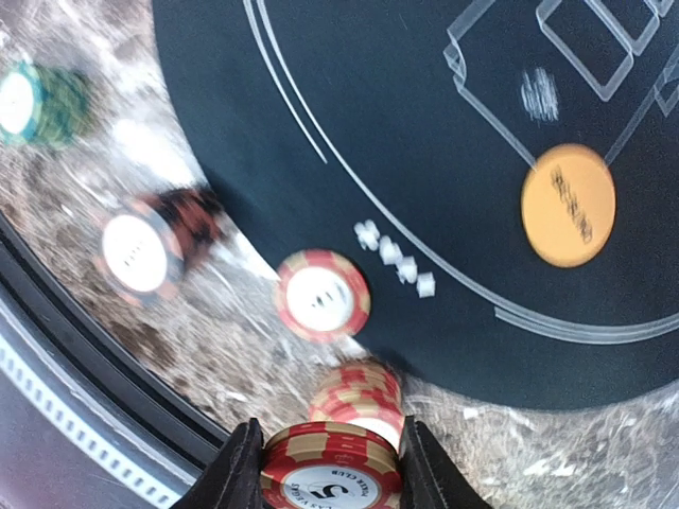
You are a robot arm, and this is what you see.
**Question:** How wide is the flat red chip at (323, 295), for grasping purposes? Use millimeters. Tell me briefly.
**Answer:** Probably around 39 millimeters.

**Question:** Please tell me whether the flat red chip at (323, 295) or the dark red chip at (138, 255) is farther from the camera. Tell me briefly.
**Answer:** I'd go with the flat red chip.

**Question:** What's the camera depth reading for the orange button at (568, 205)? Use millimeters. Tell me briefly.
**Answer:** Roughly 130 millimeters.

